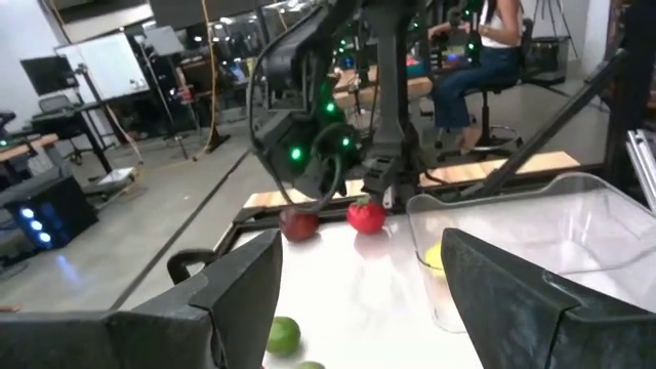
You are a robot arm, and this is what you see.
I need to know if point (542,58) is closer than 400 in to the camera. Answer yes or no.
yes
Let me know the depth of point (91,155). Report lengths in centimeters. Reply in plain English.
From the lens, point (91,155) is about 483.5 cm away.
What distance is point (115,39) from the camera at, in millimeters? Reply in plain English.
Point (115,39) appears at a camera distance of 4228 mm.
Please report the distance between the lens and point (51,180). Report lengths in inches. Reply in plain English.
From the viewpoint of this photo, point (51,180) is 117.4 in away.
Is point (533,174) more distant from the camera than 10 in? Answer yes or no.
yes
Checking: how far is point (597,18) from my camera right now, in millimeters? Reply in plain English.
The estimated depth of point (597,18) from the camera is 3528 mm.
